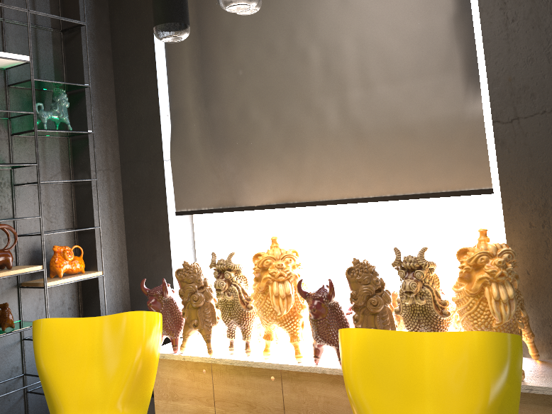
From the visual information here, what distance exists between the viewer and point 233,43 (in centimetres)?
410

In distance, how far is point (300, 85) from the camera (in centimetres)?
389

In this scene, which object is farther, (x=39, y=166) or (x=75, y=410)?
(x=39, y=166)

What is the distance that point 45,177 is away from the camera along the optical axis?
14.3ft

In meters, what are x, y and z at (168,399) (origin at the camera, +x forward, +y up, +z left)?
(3.80, -1.13, 0.63)

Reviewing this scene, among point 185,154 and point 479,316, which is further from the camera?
point 185,154

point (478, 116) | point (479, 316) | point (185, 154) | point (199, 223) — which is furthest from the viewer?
point (199, 223)

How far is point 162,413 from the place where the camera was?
3.83m

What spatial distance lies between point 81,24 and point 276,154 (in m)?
1.77

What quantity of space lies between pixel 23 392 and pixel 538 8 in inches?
149

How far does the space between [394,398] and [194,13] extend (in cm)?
301

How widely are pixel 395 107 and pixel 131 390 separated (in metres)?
2.05

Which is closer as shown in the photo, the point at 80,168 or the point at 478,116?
the point at 478,116

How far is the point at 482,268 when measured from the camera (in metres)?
2.73

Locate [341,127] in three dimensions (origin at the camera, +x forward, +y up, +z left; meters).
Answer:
(3.76, 0.48, -0.39)

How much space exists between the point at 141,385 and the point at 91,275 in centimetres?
142

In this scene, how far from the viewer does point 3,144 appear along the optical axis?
408 centimetres

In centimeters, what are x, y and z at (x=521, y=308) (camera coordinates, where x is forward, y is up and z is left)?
(280, -43, -105)

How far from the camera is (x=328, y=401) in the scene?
325 centimetres

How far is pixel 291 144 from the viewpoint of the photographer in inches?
155

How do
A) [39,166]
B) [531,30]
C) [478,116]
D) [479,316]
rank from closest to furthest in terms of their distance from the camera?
[479,316] → [531,30] → [478,116] → [39,166]

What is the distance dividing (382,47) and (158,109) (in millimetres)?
1737

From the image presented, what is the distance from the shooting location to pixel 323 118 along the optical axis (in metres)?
3.82
